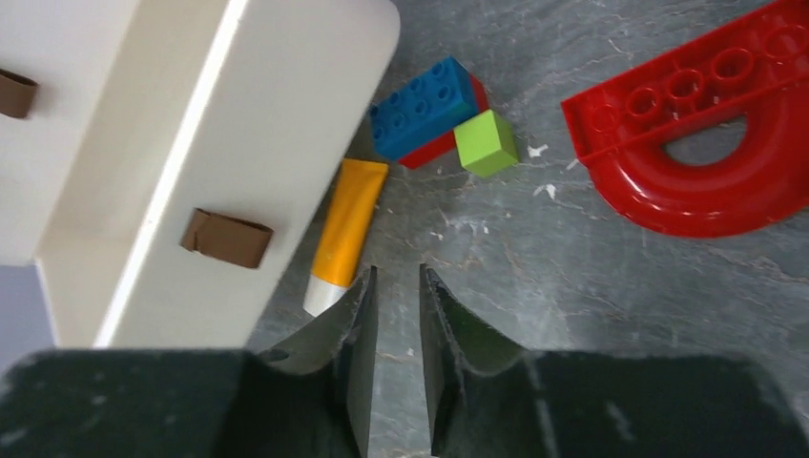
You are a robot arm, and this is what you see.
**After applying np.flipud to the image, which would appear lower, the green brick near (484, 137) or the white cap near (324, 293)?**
the green brick

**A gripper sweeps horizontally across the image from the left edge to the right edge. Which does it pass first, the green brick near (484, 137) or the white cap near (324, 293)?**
the white cap

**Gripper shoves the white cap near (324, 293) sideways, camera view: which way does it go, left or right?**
left

